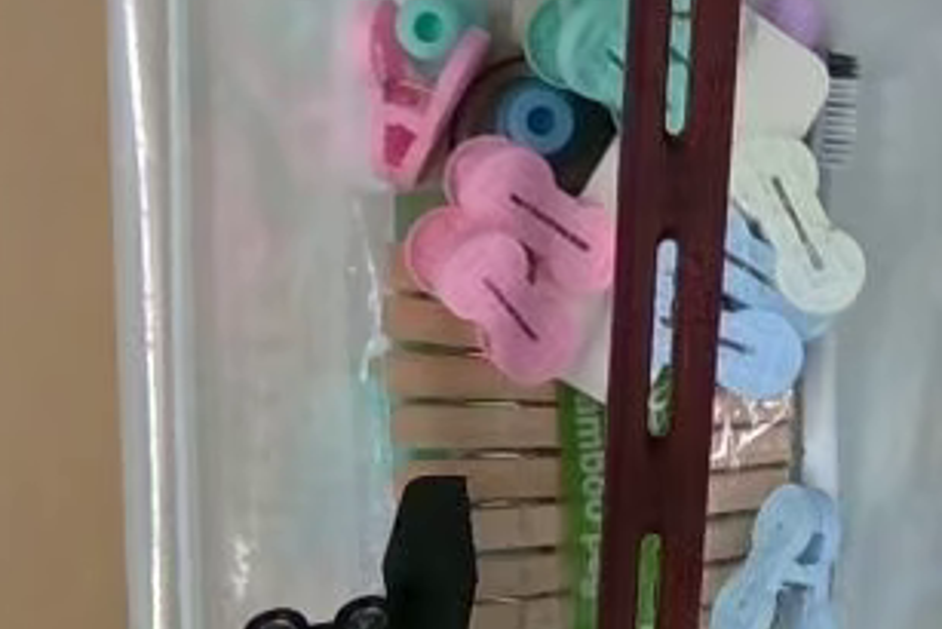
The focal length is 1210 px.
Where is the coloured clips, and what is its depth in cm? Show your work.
Position in the image: (547, 204)
Endpoints: (465, 321), (566, 193)
Span in pixels = √((566 − 465)² + (321 − 193)²) = 163 px
True span ≈ 4.5 cm
Depth = focal length × true span ÷ span in pixels = 1210 × 4.5 ÷ 163 = 33.4 cm
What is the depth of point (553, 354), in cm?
34.1
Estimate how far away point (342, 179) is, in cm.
34.9
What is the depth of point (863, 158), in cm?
38.0
